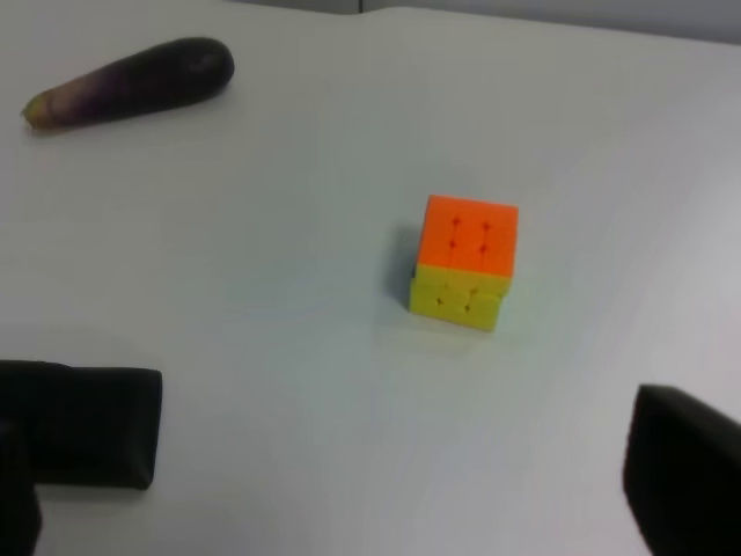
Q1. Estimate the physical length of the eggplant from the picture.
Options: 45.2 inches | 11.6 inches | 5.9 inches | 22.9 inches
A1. 5.9 inches

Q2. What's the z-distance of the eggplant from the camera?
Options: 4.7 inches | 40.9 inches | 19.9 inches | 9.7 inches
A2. 19.9 inches

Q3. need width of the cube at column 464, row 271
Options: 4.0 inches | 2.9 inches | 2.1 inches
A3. 2.1 inches

